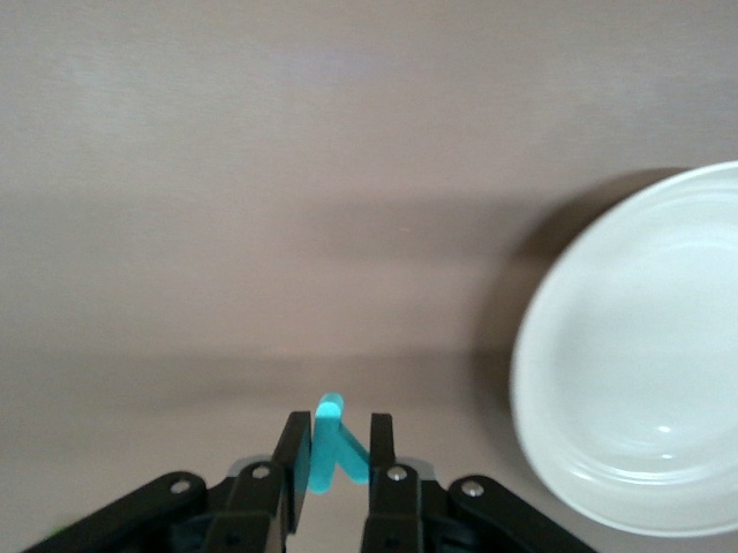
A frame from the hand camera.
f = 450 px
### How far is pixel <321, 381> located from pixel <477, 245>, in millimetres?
107 millimetres

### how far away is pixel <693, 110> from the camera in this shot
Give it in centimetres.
20.7 centimetres

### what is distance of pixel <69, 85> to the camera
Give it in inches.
7.7 inches

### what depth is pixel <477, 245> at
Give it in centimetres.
22.0 centimetres

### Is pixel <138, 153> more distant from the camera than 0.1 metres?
yep

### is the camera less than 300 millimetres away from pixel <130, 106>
yep

